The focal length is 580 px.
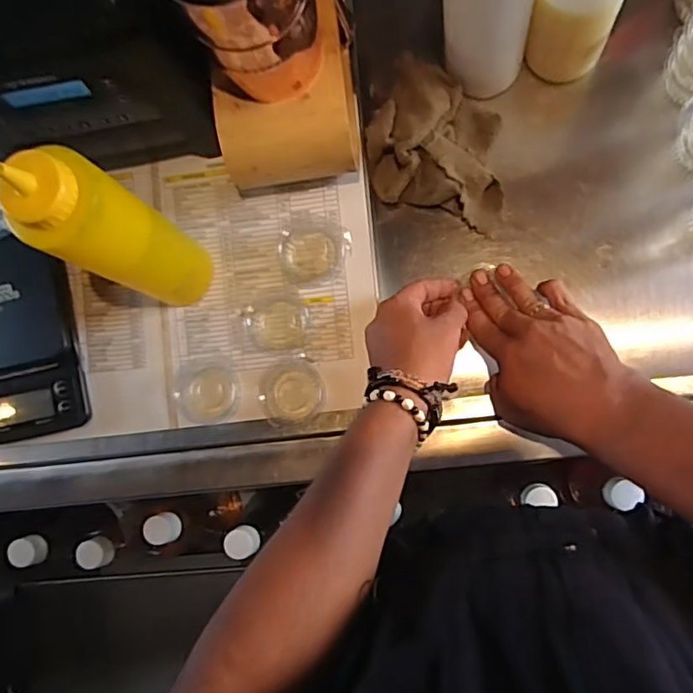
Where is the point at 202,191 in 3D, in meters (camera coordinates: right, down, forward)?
(-0.133, -0.142, 0.574)

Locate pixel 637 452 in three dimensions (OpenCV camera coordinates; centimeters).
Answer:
(19.0, 6.9, 36.2)

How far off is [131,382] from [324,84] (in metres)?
0.311

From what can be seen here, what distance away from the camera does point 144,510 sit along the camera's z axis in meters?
0.739

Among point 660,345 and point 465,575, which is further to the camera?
point 660,345

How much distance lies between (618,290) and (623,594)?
1.027 feet

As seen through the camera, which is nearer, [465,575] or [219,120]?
[465,575]

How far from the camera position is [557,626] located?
255mm

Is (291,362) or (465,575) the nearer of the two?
(465,575)

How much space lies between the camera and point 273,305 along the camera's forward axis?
532 mm

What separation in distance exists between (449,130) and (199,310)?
0.280m

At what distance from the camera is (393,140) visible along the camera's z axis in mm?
535

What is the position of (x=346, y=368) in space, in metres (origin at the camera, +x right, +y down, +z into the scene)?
(0.001, 0.022, 0.530)

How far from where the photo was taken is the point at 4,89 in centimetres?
47.1

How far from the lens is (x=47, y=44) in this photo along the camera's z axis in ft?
1.469

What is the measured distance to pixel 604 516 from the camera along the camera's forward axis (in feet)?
1.438

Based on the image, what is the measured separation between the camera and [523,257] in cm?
53.4

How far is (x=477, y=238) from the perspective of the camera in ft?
1.788

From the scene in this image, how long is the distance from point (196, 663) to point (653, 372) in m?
0.432

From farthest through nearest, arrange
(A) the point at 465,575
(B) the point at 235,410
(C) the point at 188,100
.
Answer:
(B) the point at 235,410 → (C) the point at 188,100 → (A) the point at 465,575

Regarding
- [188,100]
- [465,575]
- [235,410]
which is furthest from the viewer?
[235,410]

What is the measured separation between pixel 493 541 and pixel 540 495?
0.600 feet

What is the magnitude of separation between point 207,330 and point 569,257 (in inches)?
13.33
